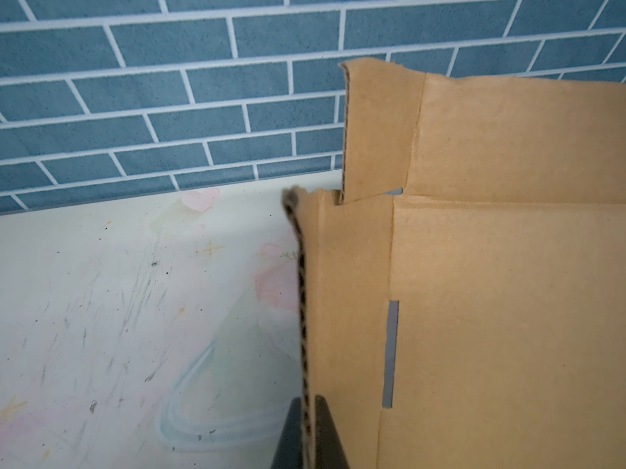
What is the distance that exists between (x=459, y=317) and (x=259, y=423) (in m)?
0.157

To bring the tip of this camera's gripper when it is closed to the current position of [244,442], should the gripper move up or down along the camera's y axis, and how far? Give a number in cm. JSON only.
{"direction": "down", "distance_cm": 8.3}

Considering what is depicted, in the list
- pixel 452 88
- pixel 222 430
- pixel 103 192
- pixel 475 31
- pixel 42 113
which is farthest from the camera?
pixel 103 192

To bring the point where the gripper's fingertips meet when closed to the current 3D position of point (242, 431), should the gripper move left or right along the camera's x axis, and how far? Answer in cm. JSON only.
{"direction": "left", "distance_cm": 4.9}

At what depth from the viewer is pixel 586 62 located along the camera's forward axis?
1.374 ft

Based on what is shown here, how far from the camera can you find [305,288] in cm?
7.8

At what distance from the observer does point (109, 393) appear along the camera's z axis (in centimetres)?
20.2

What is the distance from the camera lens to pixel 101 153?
364 millimetres

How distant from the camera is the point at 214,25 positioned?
0.990 feet

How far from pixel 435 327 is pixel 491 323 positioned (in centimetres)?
3.6

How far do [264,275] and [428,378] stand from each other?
18.0 cm

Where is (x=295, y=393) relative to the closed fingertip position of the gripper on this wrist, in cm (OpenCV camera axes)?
(-1.1, 6.1, 11.3)

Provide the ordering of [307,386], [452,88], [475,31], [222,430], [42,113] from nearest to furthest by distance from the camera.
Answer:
[307,386]
[452,88]
[222,430]
[42,113]
[475,31]

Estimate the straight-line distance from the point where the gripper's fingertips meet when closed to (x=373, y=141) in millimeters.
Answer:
99

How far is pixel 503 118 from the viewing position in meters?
0.129

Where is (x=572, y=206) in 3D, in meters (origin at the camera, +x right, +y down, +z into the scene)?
(0.146, -0.014, 0.154)

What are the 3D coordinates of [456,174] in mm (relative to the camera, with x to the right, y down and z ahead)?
(73, -28, 139)

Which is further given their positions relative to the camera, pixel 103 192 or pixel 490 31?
pixel 103 192

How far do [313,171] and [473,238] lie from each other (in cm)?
32.4

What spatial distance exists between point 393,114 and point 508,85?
0.183 ft

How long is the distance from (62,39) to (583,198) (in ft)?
1.519

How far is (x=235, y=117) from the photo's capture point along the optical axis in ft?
1.211

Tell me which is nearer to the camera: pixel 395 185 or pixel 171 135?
pixel 395 185

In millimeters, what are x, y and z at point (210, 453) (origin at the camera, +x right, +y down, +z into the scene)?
(-73, 146, 176)

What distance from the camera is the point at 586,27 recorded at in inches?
15.19

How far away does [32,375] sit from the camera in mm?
212

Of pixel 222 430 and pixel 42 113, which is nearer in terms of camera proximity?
pixel 222 430
